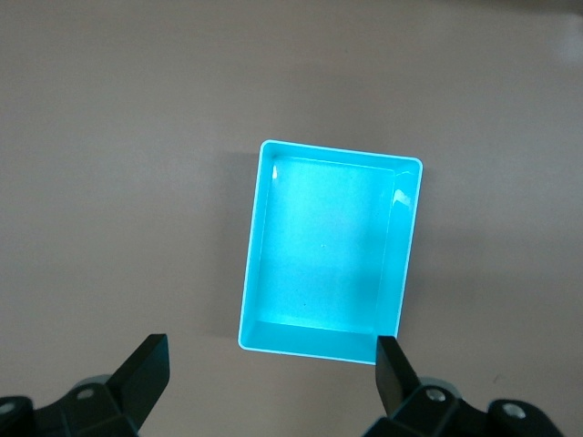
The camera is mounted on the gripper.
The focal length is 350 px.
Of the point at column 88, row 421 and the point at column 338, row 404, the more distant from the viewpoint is the point at column 338, row 404.
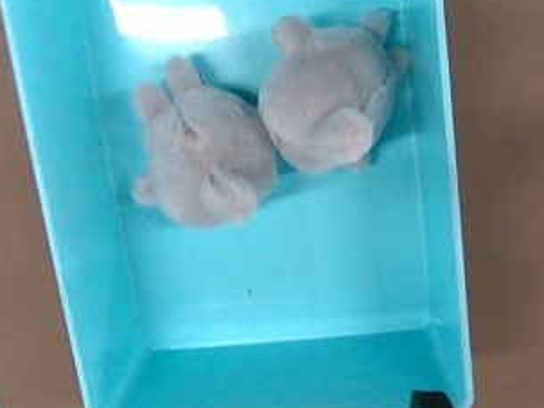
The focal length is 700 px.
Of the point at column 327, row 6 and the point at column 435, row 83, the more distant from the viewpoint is the point at column 327, row 6.
